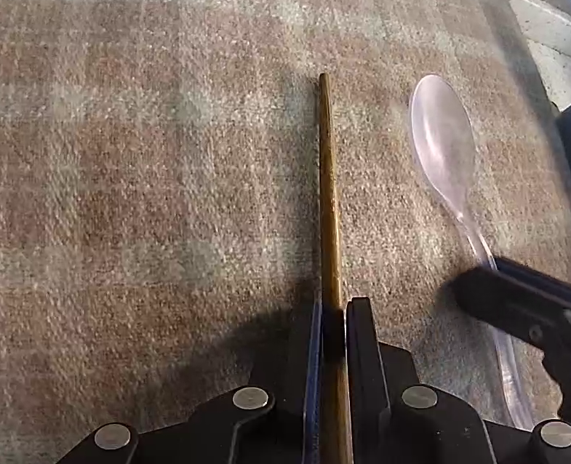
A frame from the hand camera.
The depth gap between point (102,396) and the farther point (513,346) is 61 mm.
The depth gap between point (486,436) and the farther point (286,208) is 77 mm.
The depth gap between point (127,357) and the farther point (484,290) is 36 mm.
The distance from point (102,396) to point (513,346) is 157 mm.
The estimated distance from point (127,357) to point (486,436) is 90 mm.
